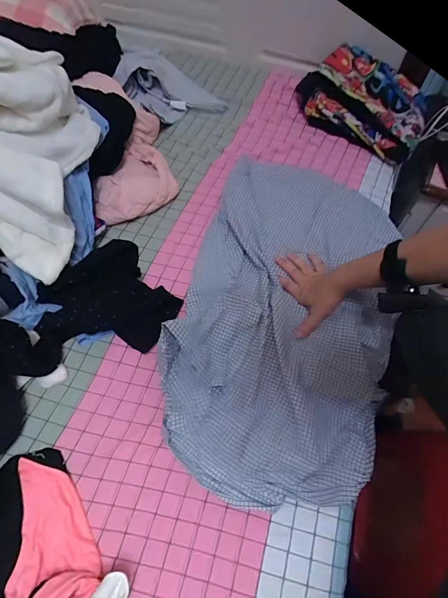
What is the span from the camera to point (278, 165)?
0.839 m

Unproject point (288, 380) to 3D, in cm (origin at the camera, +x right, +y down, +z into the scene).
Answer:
(11.0, 13.8, 59.5)

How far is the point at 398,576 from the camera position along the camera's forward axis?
2.203ft

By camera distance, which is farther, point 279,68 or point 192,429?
point 279,68

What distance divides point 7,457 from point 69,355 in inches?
6.93

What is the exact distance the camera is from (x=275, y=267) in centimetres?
71.2

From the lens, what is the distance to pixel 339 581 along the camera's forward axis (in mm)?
484

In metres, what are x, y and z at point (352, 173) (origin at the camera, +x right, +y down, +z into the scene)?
(0.310, -0.303, 0.846)

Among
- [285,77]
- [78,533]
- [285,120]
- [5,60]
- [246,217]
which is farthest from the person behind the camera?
[285,77]

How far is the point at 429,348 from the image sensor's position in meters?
0.629

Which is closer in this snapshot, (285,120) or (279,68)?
(285,120)

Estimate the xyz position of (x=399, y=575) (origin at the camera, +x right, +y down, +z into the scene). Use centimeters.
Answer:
(33.8, 53.1, 67.3)

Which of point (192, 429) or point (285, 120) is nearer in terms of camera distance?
point (192, 429)

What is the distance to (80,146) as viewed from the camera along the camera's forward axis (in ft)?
2.069

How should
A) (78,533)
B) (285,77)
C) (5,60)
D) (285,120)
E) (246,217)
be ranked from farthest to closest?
(285,77), (285,120), (246,217), (5,60), (78,533)

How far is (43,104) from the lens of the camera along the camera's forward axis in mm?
567

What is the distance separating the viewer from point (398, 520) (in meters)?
0.721

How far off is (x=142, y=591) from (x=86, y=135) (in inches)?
28.80

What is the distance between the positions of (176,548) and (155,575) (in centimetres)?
4.0

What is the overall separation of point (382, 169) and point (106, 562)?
94.9 cm

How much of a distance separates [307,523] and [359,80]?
101.0 cm

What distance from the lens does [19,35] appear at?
29.77 inches

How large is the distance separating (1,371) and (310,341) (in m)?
0.507
